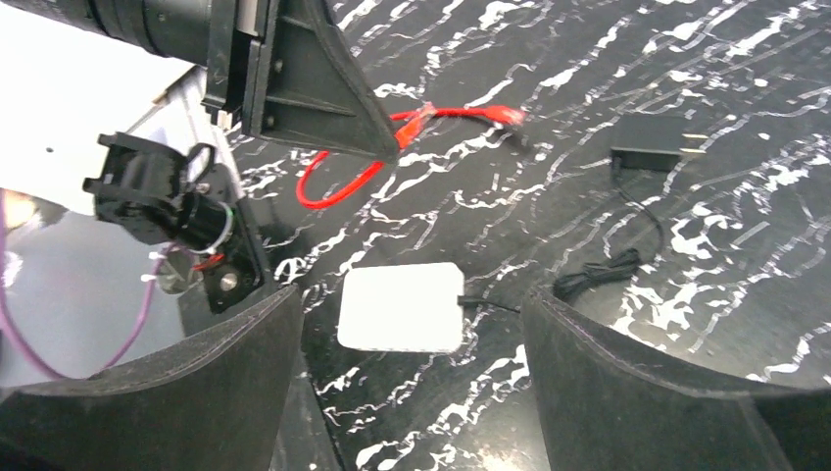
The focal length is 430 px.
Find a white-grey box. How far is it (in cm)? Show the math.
Pixel: (402, 306)
Opposite edges: (341, 305), (460, 307)
Span in the image = √((460 − 341)² + (307 − 305)²) = 119 px
Actual span ≈ 10.5 cm
Depth = focal length × actual span ÷ span in the image = 430 × 10.5 ÷ 119 = 37.9 cm
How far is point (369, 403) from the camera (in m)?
0.356
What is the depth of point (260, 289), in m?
0.450
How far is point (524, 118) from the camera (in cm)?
40.0
